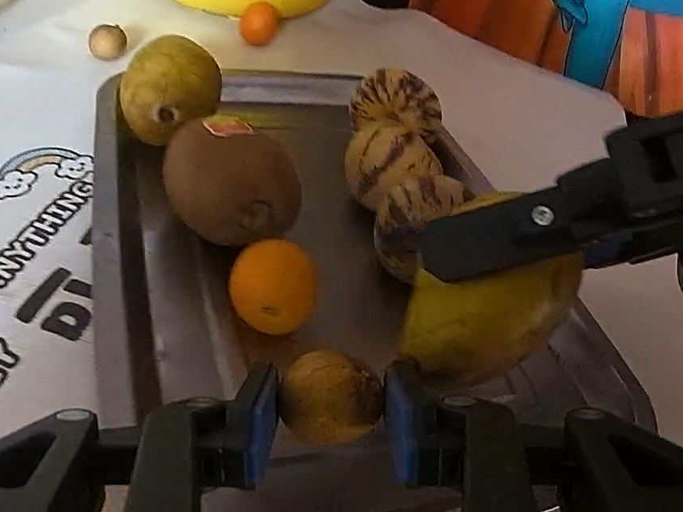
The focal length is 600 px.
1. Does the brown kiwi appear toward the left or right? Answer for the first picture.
Left.
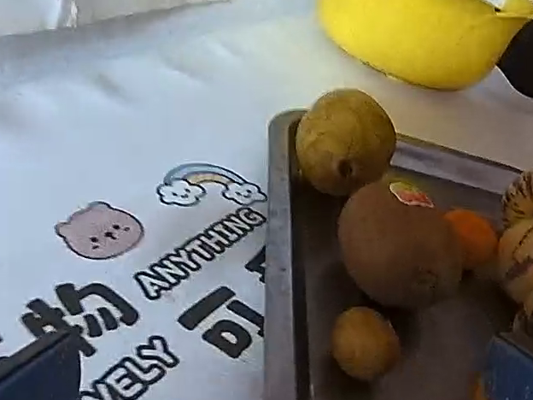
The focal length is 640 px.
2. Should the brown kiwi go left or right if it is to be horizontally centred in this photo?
Left.
